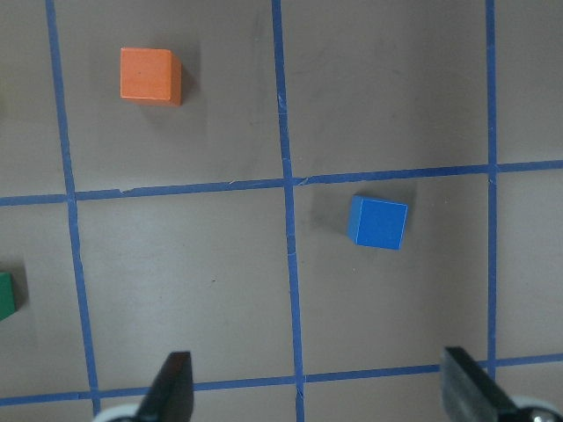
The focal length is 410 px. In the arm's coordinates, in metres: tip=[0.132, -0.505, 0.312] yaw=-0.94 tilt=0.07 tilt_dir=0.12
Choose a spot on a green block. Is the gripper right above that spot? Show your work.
Green block: pixel (6, 292)
Going straight down, the gripper lands at: (285, 247)
Offset right in the picture: about -0.313 m
Offset up in the picture: about -0.042 m
Picture right, in the arm's axes = (cos(yaw), sin(yaw)) = (cos(-0.94), sin(-0.94)) = (0.590, -0.808)
Picture up, in the arm's axes = (-sin(yaw), cos(yaw)) = (0.808, 0.590)
Move = offset right * picture right + offset up * picture up = -0.313 * (0.590, -0.808) + (-0.042) * (0.808, 0.590) = (-0.219, 0.228) m
Goal = tip + move = (0.132, -0.505) + (-0.219, 0.228) = (-0.087, -0.277) m
Distance to move = sqrt((-0.219)^2 + 0.228^2) = 0.316 m
Lined up (within 0.02 m)? 0.316 >= 0.02, so no
